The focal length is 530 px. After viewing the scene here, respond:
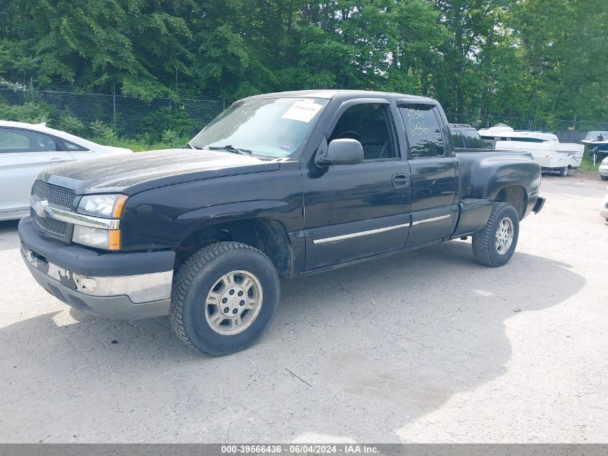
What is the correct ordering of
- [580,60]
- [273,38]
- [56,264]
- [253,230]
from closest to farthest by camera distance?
[56,264] → [253,230] → [273,38] → [580,60]

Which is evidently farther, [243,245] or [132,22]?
[132,22]

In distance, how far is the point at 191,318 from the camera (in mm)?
3685

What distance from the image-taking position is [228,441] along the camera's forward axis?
2.92 m

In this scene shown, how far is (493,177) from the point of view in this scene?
20.8 feet

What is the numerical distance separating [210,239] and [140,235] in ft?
2.64

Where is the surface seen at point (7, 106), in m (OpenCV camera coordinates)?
(-9.08, -3.73, 16.23)

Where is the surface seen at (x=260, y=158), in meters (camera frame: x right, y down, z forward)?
(-0.35, -0.57, 4.30)

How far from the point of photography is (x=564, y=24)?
32511mm

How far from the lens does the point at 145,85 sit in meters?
19.5

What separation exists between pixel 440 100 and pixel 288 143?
31191 millimetres

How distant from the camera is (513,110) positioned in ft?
113

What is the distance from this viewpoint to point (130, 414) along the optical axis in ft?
10.4

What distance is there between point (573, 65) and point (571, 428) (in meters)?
35.2

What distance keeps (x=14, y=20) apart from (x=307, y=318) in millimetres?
19477

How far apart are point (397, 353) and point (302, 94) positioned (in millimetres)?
2466

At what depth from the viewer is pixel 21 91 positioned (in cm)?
1696

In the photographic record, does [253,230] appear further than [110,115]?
No

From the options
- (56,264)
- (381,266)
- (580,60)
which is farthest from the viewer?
(580,60)

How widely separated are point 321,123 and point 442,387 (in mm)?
2291

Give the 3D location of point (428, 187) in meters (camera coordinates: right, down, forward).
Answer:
(1.25, -0.41, 5.33)

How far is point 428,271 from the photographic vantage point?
21.0ft

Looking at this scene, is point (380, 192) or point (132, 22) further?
point (132, 22)
